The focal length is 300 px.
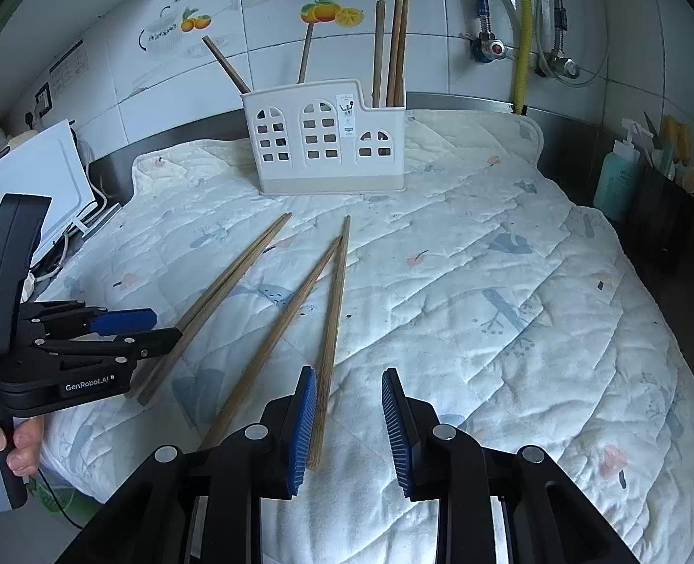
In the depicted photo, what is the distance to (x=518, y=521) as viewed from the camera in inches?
1.76

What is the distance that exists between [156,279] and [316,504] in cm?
25.4

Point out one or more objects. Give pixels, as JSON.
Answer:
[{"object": "teal plastic bottle", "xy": [613, 183]}]

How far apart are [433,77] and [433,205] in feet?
0.869

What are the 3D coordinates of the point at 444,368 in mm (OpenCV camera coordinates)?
(56, 49, 162)

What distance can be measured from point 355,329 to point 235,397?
8.6 centimetres

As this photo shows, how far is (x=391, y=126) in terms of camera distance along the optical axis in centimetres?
30.5

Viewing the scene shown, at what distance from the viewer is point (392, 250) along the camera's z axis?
0.256 m

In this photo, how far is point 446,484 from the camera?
0.190 feet

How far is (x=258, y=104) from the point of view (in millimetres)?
302

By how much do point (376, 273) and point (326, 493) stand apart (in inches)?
6.33

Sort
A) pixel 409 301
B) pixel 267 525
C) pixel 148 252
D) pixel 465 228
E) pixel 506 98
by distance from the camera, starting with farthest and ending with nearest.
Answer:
pixel 506 98, pixel 148 252, pixel 465 228, pixel 409 301, pixel 267 525

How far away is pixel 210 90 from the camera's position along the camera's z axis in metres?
0.430

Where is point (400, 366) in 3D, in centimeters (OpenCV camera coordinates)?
(3.1, 4.8, 16.7)

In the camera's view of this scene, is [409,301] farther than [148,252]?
No

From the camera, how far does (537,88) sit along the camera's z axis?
362 mm

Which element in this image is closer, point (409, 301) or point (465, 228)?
point (409, 301)

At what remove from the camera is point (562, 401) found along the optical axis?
0.131 metres
